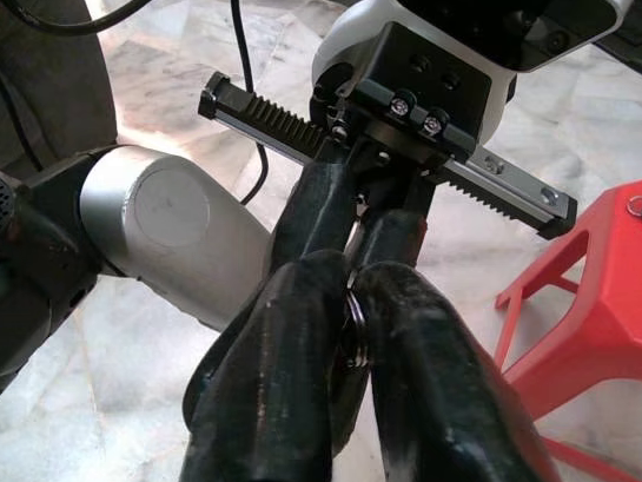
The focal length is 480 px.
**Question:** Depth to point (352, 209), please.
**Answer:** approx. 130 millimeters

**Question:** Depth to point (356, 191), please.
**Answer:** approx. 133 millimeters

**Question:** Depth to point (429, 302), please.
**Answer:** approx. 74 millimeters

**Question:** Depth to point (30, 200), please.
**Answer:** approx. 256 millimeters

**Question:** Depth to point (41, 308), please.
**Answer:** approx. 255 millimeters

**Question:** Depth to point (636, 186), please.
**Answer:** approx. 594 millimeters

